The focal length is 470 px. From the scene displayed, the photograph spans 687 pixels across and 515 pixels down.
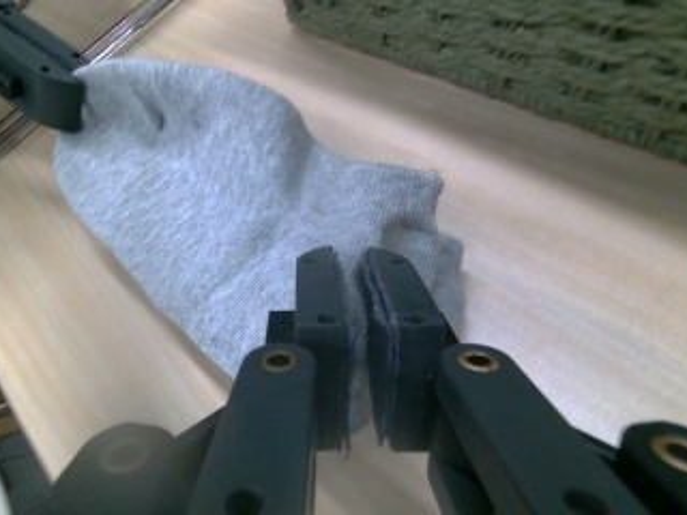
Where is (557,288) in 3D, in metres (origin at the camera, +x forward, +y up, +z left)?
(0.140, -0.009, -0.062)

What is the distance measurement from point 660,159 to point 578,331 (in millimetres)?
65

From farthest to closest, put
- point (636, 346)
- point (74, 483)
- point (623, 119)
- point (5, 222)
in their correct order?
point (5, 222)
point (623, 119)
point (636, 346)
point (74, 483)

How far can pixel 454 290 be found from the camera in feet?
0.463

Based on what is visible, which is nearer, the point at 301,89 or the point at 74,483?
the point at 74,483

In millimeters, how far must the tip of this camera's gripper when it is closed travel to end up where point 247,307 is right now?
26

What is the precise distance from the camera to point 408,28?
18.1cm

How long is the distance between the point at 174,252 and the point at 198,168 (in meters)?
0.030

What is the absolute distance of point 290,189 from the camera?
0.134 meters

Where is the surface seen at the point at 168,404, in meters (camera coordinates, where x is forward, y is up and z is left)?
(0.149, -0.048, 0.057)

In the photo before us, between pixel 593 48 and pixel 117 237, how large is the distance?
0.160 m

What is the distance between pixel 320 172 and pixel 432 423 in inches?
3.31

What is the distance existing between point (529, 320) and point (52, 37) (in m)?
0.189

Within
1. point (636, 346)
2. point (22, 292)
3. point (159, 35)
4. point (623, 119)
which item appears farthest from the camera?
point (159, 35)

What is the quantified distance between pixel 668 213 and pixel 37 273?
0.761ft

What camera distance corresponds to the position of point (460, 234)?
155mm

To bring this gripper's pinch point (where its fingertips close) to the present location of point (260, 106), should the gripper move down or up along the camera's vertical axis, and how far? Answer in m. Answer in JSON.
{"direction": "up", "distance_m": 0.051}

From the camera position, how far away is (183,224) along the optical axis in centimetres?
14.2

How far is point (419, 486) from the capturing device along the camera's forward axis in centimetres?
12.3

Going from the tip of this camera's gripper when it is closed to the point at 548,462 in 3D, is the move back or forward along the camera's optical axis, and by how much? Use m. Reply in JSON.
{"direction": "back", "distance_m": 0.062}

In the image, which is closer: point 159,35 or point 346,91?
point 346,91

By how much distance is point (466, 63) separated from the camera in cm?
17.5

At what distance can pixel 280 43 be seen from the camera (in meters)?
0.227

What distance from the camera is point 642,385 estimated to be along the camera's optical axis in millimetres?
124

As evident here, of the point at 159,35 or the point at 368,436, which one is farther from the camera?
the point at 159,35

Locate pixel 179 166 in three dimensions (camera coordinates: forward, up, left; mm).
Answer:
(153, 31, 55)

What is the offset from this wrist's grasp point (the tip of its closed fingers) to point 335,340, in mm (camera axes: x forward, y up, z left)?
(-45, -6, 1)
